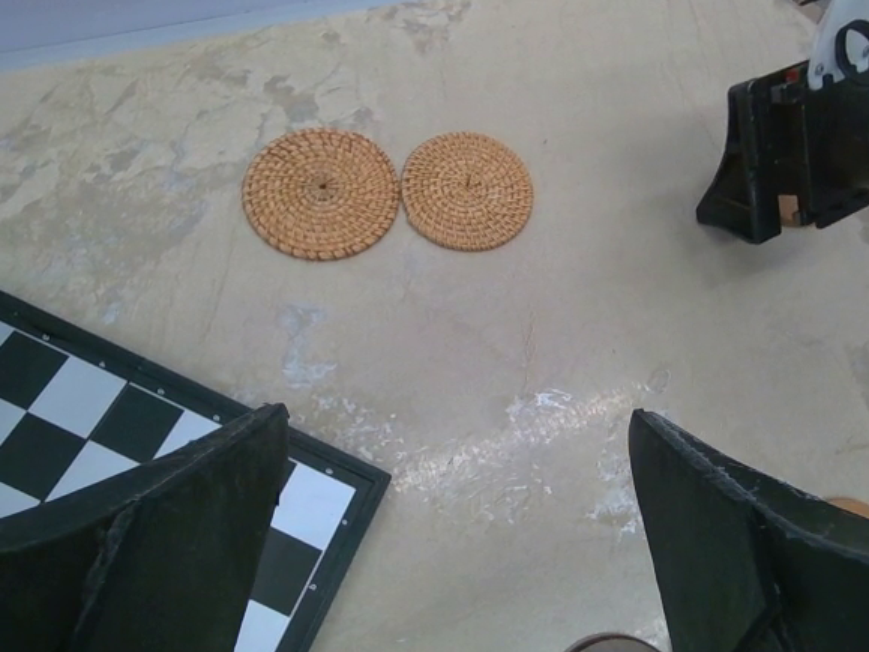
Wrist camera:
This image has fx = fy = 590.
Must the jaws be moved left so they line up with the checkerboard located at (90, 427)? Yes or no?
yes
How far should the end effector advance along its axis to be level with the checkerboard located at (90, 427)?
roughly 0.090 metres
